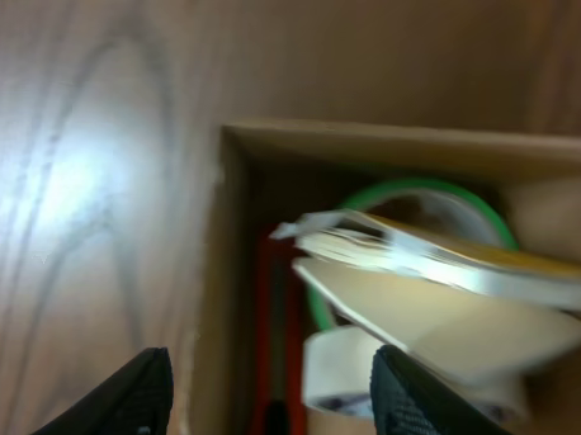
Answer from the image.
**Question:** If you had to move the green tape roll @ [386, 190] by hand to line it up with the gripper, which sideways direction in the image would you move it?
[A] left
[B] right
**Answer:** A

**Question:** If the camera-carrying gripper advances 20 centimeters, do the fingertips travel past the point even with the green tape roll @ [386, 190]?
[A] Yes
[B] No
**Answer:** A

